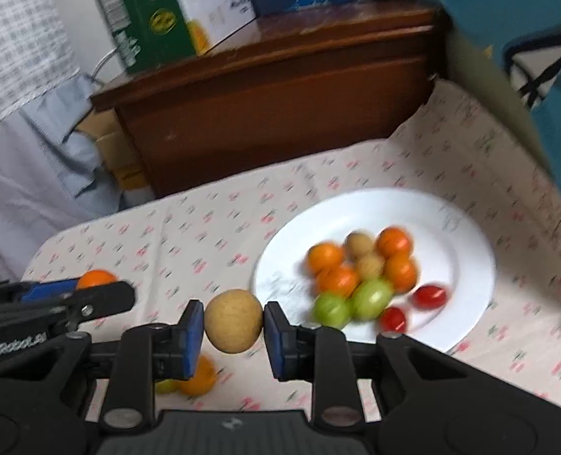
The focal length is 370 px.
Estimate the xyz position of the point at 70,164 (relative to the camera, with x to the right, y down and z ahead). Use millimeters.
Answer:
(-407, -125, 633)

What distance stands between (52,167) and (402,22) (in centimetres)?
64.8

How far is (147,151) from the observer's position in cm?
51.5

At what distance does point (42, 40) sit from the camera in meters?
0.556

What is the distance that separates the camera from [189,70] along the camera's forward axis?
419 millimetres

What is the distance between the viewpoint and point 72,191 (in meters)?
0.650

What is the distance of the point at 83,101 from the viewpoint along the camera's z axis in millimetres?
678

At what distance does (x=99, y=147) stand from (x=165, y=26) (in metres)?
0.355

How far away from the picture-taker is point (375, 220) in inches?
13.95

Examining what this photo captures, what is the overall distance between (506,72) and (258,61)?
0.278 metres

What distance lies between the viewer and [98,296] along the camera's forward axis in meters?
0.164

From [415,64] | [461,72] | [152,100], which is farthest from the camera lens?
[152,100]

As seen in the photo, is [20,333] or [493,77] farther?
[493,77]

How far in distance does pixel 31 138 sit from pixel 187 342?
667mm

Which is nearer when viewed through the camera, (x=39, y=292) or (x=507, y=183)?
(x=39, y=292)

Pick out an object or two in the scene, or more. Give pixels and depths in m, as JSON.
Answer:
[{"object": "tan round fruit", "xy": [234, 321], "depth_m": 0.140}]

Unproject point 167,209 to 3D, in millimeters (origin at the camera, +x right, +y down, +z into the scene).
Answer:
(-147, -24, 465)

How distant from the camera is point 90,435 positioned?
0.048 meters
